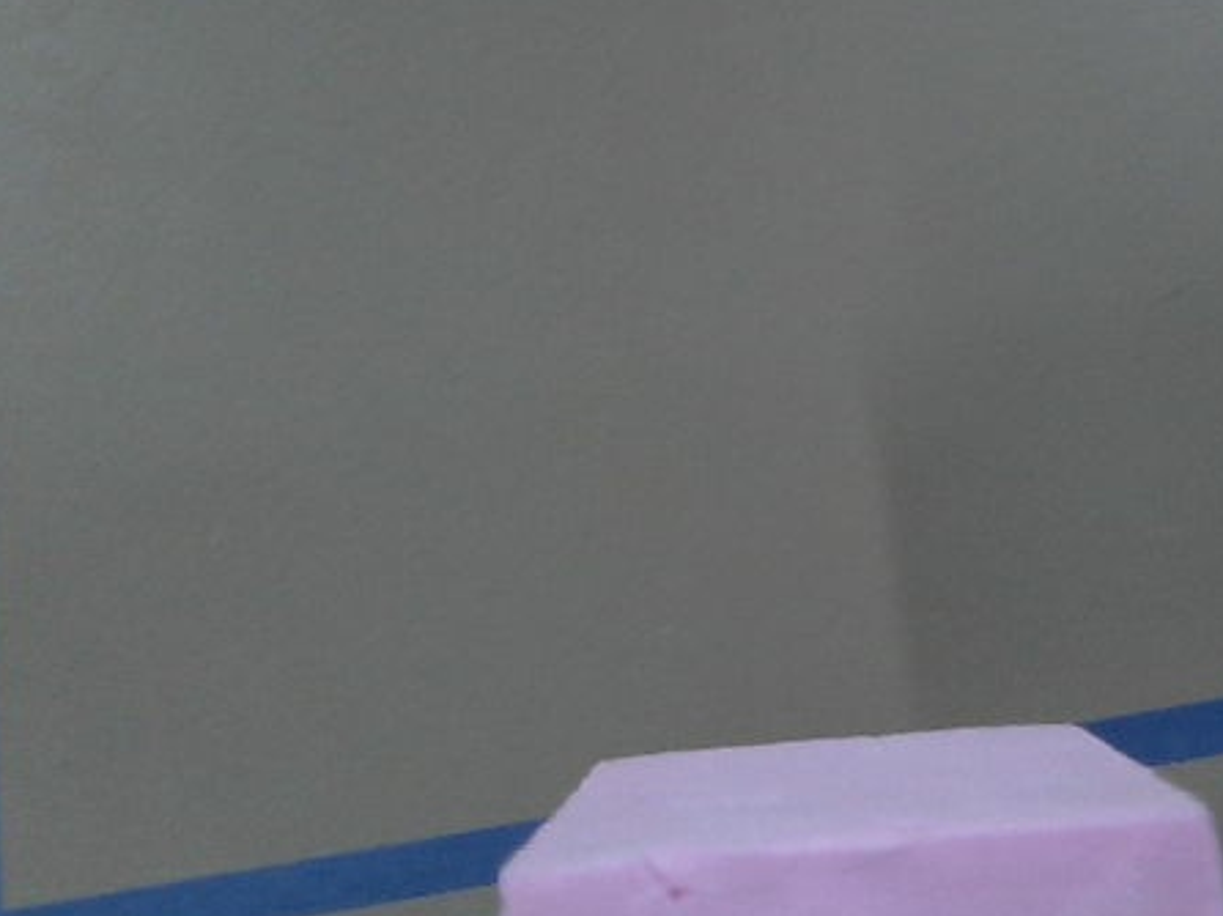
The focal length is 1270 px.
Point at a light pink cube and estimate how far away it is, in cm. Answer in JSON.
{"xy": [999, 870], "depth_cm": 12.8}
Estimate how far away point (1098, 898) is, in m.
0.128
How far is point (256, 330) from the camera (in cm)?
27.1
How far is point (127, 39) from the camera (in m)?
0.281
